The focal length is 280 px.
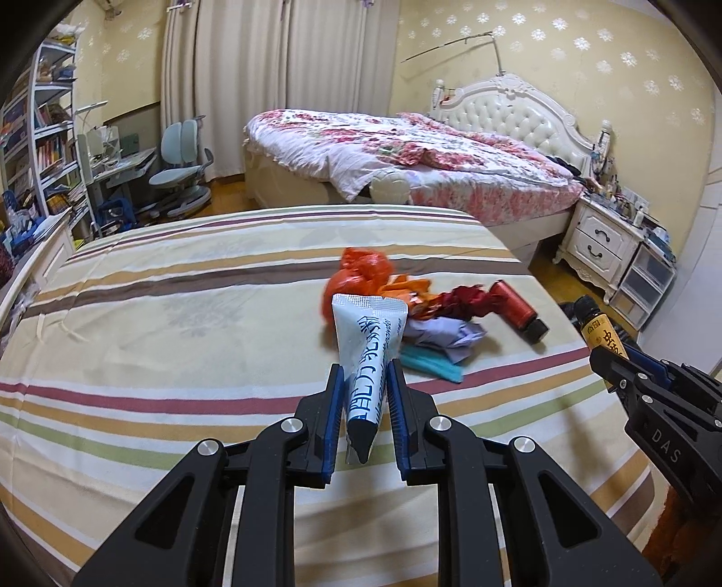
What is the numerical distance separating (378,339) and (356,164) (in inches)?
24.57

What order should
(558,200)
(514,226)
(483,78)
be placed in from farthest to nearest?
(483,78), (558,200), (514,226)

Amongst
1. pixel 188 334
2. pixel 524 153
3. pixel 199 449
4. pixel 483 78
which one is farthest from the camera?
pixel 483 78

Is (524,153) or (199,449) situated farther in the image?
(524,153)

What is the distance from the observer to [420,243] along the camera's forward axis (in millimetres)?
333

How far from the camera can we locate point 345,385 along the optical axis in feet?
0.368

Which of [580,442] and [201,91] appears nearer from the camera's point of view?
[580,442]

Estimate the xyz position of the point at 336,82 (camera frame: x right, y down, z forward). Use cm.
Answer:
(-29.4, -231.1, 221.0)

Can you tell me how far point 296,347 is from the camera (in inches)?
7.83

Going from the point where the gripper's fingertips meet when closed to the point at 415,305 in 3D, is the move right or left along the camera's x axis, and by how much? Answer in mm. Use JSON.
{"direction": "right", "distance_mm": 34}

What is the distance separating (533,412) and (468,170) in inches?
33.03

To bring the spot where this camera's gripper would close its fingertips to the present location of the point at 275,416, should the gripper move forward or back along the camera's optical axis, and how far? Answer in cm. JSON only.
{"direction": "forward", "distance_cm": 2.5}

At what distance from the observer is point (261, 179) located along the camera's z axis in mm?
1628

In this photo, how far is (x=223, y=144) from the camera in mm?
2086

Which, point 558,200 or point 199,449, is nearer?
point 199,449

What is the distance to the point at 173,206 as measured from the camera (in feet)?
5.893

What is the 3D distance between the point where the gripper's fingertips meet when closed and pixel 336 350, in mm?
73

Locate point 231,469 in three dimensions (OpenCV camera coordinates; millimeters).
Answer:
(-38, 47, 61)

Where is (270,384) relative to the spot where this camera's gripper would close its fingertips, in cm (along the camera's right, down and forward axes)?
(-6.3, 2.0, 4.3)

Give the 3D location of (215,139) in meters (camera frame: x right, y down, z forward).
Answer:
(-1.415, -1.553, 2.008)

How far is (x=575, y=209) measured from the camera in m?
1.361

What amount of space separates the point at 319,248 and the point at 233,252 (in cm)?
10.2

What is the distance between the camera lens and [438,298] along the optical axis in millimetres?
209

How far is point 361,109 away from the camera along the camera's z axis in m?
2.559

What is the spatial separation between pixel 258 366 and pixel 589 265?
200.8cm

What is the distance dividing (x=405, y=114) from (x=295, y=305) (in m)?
2.603

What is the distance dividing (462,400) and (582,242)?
1.906 m
